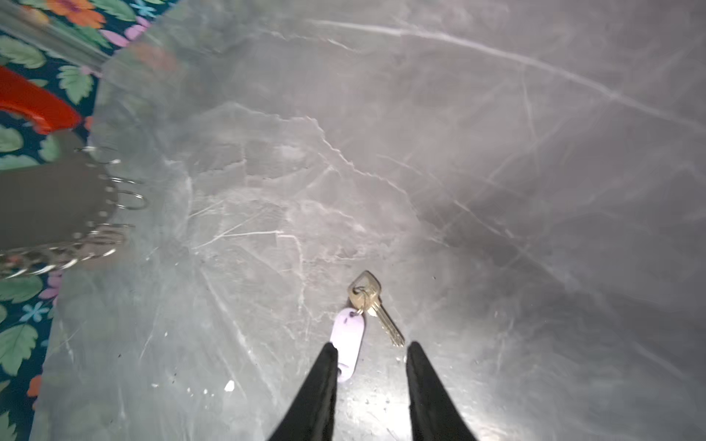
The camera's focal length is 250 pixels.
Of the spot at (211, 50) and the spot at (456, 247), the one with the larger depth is the spot at (211, 50).
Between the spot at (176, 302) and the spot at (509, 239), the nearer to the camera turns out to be the spot at (509, 239).
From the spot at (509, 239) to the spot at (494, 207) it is 20 mm.
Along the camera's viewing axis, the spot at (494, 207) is 154 mm out.
